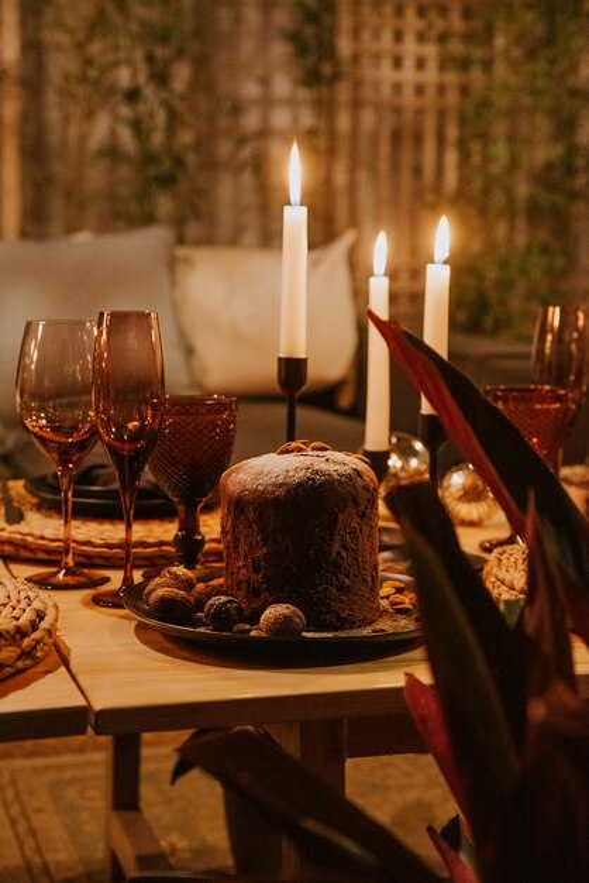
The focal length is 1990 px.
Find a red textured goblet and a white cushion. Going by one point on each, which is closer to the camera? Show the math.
Red textured goblet: pixel (192, 461), depth ≈ 186.4 cm
White cushion: pixel (254, 313), depth ≈ 408.2 cm
Depths: 186.4 < 408.2
Closer: red textured goblet
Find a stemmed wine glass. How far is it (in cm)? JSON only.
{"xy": [128, 409], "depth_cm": 177.8}
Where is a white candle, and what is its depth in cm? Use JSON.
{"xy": [378, 358], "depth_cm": 202.7}
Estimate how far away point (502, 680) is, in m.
1.155
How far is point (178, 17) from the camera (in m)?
5.655
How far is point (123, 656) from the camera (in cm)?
164.5
